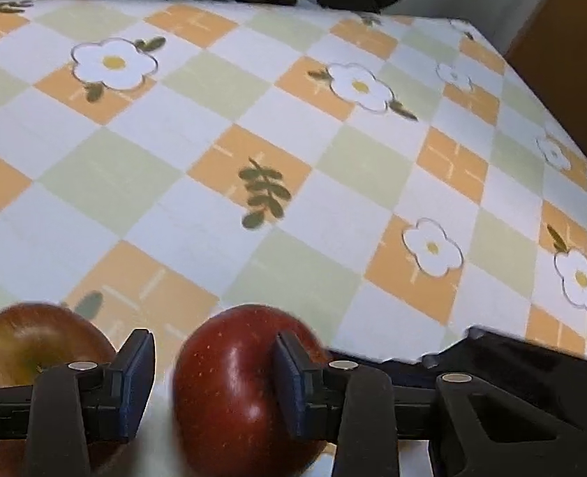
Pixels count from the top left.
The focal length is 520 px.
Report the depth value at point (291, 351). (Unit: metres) 0.134m
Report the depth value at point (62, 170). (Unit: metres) 0.248m
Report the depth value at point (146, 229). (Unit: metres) 0.247m
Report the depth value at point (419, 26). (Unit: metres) 0.502m
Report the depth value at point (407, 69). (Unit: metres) 0.428m
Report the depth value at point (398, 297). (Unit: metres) 0.279m
